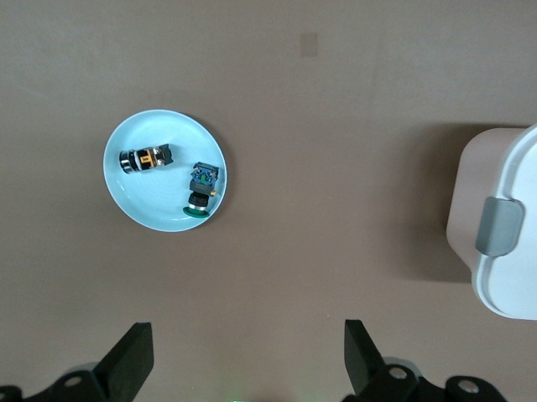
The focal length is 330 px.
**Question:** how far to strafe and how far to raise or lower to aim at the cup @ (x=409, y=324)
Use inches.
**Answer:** This photo doesn't show any cup.

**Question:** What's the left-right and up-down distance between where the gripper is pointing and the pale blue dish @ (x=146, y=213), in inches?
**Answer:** Shift it 7.4 inches left and 0.7 inches up.

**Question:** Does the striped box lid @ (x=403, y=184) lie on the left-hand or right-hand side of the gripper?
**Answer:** I can't see the striped box lid here.

